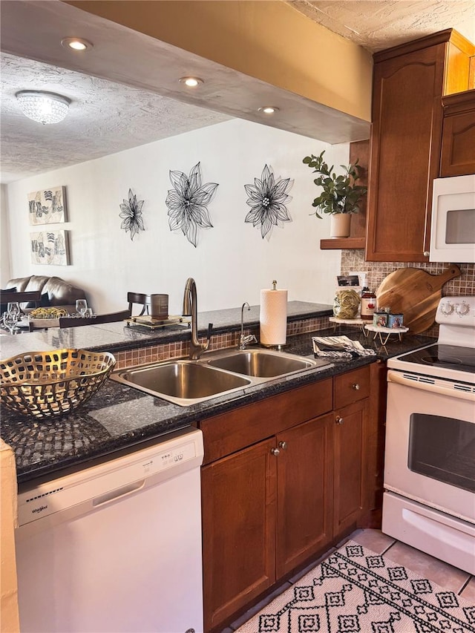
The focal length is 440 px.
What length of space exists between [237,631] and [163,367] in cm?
105

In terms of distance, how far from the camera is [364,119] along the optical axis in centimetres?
245

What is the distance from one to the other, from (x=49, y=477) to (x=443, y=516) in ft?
5.60

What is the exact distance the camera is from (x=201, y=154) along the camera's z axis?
3902 mm

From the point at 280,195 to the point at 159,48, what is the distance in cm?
184

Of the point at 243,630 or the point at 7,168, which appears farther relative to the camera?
the point at 7,168

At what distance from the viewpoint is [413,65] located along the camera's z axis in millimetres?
2330

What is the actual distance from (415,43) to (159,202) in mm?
2712

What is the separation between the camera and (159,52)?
1.58 meters

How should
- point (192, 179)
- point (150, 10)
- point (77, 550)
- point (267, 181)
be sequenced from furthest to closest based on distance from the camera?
point (192, 179), point (267, 181), point (150, 10), point (77, 550)

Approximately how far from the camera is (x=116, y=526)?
122 centimetres

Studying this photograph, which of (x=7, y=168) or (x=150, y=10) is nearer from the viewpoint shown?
(x=150, y=10)

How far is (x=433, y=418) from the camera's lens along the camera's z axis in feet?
6.57

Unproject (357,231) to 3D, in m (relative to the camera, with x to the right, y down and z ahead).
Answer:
(0.75, -0.54, 2.79)

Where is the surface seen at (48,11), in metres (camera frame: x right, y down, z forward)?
(-0.56, -0.90, 1.31)

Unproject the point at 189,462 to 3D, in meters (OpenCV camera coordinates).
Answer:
(-0.15, 0.45, 1.37)

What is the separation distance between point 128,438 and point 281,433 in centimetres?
70

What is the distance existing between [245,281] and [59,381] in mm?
2547

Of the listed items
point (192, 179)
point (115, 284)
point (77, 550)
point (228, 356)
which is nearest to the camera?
point (77, 550)

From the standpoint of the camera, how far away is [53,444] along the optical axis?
117cm

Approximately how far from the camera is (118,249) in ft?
16.8

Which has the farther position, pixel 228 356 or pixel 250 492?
pixel 228 356

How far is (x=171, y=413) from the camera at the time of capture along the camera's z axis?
1.39 metres
